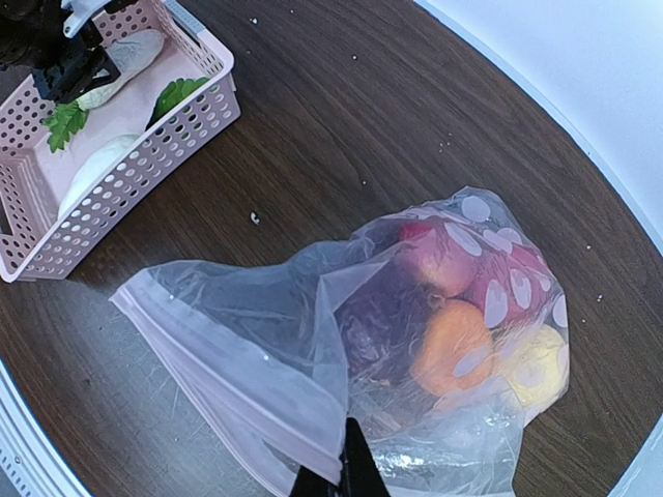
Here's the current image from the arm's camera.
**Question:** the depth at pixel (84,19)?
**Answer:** Approximately 19.7cm.

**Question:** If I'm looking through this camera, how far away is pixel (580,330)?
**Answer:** 30.9cm, roughly.

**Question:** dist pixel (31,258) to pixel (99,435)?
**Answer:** Best guess: 19.6cm.

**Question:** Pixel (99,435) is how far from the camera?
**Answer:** The depth is 27.4cm.

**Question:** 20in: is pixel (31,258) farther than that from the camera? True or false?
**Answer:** False.

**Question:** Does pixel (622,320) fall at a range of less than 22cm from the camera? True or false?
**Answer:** False.

